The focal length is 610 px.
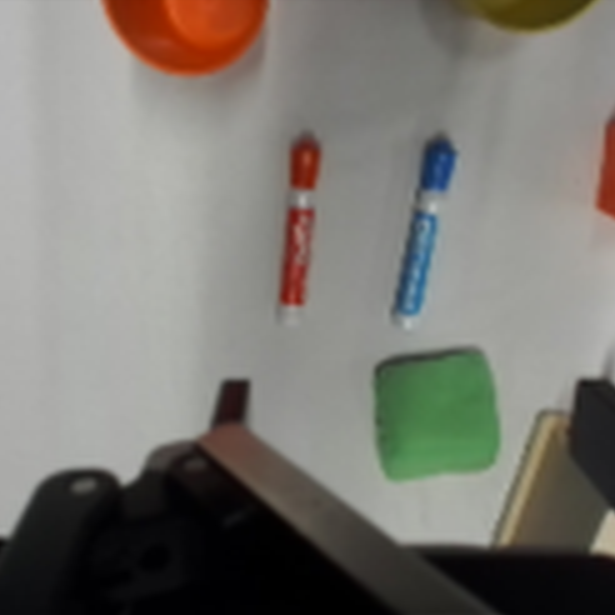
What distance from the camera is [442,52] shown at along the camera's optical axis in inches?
14.17

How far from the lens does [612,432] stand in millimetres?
130

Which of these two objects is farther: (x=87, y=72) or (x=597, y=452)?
(x=87, y=72)

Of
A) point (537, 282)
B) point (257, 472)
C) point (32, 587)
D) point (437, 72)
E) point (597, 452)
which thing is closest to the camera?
point (32, 587)

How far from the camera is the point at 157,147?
1.247 feet

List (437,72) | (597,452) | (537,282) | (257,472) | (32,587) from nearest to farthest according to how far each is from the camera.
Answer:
1. (32,587)
2. (257,472)
3. (597,452)
4. (437,72)
5. (537,282)

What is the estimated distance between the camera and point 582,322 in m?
0.419

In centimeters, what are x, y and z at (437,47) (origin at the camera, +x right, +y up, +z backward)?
(7.6, 15.3, -35.9)

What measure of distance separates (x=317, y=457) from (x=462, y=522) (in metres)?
0.129

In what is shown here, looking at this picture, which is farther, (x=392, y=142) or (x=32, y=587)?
(x=392, y=142)

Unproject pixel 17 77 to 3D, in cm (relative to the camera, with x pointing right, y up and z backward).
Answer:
(-17.7, 14.1, -36.6)

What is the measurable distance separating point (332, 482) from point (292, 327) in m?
0.134

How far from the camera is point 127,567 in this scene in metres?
0.098

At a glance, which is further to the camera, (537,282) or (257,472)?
(537,282)

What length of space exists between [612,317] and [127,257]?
0.332 meters

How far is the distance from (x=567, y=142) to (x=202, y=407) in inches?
11.95

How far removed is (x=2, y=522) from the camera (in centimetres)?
48.4

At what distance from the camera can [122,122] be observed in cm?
37.5

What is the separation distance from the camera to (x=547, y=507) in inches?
18.02

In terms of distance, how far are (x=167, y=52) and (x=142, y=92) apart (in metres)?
0.048

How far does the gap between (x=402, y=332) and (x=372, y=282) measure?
0.141 ft

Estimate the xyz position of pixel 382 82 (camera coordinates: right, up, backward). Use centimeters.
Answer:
(4.5, 13.6, -36.6)

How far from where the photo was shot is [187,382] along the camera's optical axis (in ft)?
1.439
